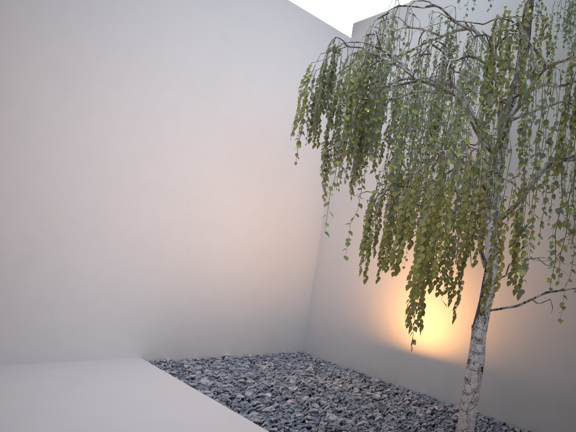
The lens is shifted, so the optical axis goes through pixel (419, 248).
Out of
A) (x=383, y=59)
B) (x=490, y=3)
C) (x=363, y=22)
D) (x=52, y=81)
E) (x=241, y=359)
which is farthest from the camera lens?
(x=363, y=22)

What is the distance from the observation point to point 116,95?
10.9 feet

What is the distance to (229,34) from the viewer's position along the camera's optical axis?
3.92m

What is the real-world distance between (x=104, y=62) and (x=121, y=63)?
0.10m

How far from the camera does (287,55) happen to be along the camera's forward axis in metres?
4.33

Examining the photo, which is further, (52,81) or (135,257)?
(135,257)

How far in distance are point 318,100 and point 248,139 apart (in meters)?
2.09

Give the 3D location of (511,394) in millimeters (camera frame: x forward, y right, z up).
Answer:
(3195, 626, -987)

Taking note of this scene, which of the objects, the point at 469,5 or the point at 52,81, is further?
the point at 469,5

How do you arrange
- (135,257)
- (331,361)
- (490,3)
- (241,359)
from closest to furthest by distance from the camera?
1. (135,257)
2. (490,3)
3. (241,359)
4. (331,361)

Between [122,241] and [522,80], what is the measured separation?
9.94ft

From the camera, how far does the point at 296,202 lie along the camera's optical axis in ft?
14.9

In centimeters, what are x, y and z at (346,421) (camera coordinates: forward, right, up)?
(282, -42, -104)

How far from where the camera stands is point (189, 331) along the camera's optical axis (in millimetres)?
3847

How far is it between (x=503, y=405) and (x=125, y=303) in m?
2.84

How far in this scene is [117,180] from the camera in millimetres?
3385

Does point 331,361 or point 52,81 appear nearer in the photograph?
point 52,81

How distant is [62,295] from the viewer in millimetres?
3188

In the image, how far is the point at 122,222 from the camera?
3.43 metres

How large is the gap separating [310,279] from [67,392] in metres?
2.30

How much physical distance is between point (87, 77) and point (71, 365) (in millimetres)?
1942

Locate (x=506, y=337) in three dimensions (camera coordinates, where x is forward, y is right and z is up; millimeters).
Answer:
(3274, 603, -622)

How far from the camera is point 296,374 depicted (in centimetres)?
381
